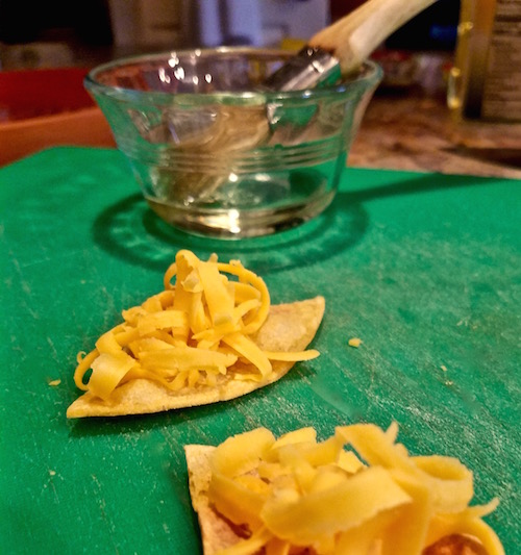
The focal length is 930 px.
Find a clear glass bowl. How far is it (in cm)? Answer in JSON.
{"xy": [229, 137], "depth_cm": 30.3}
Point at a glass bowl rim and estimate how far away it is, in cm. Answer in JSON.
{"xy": [238, 96], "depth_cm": 28.2}
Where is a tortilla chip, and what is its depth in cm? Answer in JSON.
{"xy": [160, 399], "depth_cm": 24.1}
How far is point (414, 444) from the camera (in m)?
0.23
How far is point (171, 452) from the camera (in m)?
0.23
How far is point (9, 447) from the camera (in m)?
0.24
